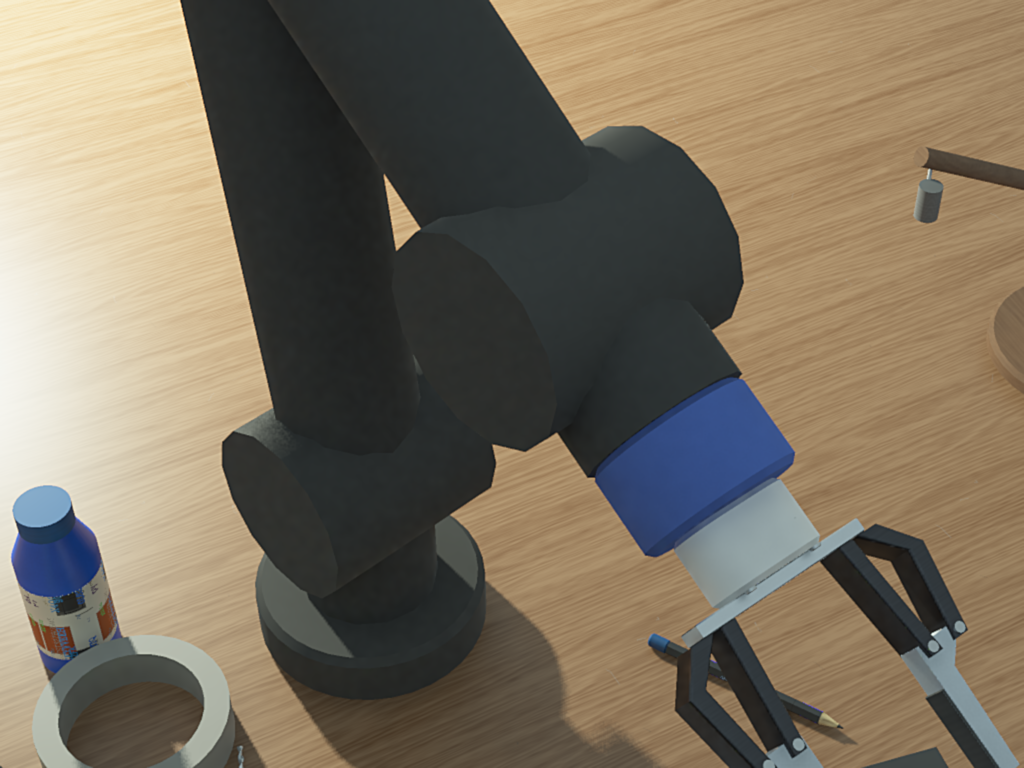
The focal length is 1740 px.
From where the picture was taken, the bottle near (x=60, y=577) is about 36 in away.
In the depth comparison of the spot at pixel (x=923, y=430) and the spot at pixel (x=173, y=678), the closer one is the spot at pixel (x=173, y=678).
The real-world distance between the cap near (x=928, y=200) and the bottle near (x=60, y=577) is approximately 20 in.
The spot at pixel (x=608, y=670) and the spot at pixel (x=776, y=414) differ in depth, and the closer of them is the spot at pixel (x=608, y=670).
Relative to the camera, the spot at pixel (x=347, y=628) is deeper than the spot at pixel (x=277, y=74) by 8 in.
The cap near (x=928, y=200) lies at roughly 39 in from the camera.
The Euclidean distance from the spot at pixel (x=923, y=430) to the spot at pixel (x=608, y=670) measures 11 in.
